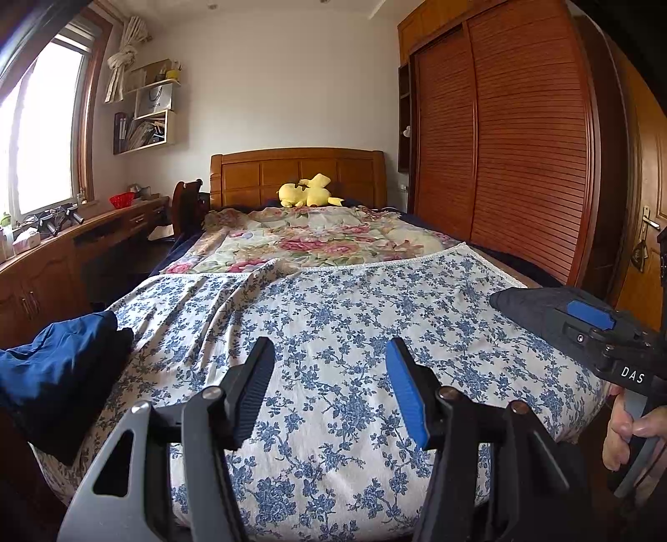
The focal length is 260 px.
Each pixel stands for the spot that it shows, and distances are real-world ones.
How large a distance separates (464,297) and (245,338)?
24.13 inches

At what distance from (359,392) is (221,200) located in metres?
1.914

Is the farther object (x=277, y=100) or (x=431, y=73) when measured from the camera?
(x=277, y=100)

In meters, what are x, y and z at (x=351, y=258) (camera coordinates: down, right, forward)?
(-0.074, 0.081, 1.025)

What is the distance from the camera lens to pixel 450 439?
0.204ft

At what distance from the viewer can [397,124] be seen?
78.77 inches

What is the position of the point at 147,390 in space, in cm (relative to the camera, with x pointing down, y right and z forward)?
(20.9, -33.8, 34.6)

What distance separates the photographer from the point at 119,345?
0.390 metres

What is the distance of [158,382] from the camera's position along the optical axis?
0.377 meters

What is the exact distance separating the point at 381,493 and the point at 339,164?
2.136m

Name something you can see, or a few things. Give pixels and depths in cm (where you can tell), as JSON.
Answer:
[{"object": "desk", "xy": [84, 234]}, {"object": "blue-flowered sheet", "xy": [334, 317], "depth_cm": 63.0}, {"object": "folded blue garment", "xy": [54, 363]}, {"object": "wardrobe", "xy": [521, 146], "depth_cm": 77.2}]

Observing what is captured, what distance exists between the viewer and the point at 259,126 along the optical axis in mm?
1809

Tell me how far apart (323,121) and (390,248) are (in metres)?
1.446

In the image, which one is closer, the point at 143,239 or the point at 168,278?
the point at 168,278

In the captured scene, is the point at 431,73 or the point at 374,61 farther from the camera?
the point at 374,61

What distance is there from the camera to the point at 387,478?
0.781 ft

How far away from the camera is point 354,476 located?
246 millimetres

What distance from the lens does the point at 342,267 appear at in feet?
3.058
